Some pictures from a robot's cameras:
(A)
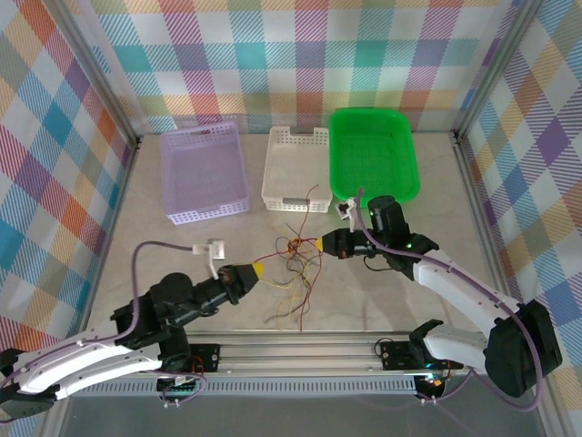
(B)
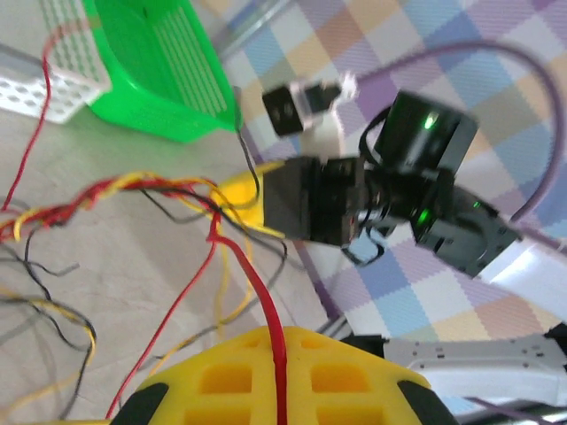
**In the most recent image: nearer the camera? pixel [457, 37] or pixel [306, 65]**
Pixel [457, 37], by the look of it.

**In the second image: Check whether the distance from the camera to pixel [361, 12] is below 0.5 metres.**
Nope.

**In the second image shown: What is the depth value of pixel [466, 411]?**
0.616 metres or so.

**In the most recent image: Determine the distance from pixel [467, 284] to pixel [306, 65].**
The distance is about 0.603 metres.

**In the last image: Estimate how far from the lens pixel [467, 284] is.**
0.684 metres or so.

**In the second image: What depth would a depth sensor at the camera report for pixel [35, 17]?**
About 0.434 metres.

